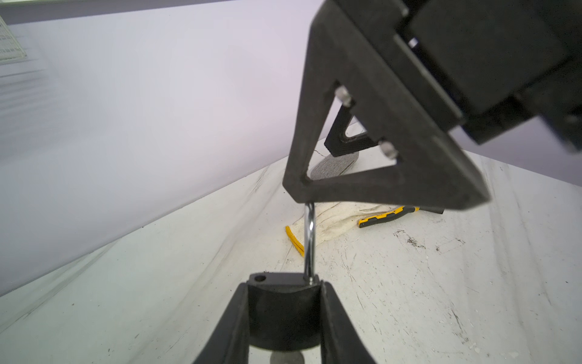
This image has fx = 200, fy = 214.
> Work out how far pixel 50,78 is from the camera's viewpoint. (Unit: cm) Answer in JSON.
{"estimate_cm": 32}
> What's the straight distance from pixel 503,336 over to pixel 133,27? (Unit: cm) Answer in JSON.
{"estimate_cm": 67}
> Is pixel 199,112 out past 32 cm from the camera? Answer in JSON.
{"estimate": true}
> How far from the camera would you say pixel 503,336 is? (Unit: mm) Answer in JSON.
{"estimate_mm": 243}
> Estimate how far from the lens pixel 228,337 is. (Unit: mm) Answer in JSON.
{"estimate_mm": 64}
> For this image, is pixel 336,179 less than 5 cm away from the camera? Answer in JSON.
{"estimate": false}
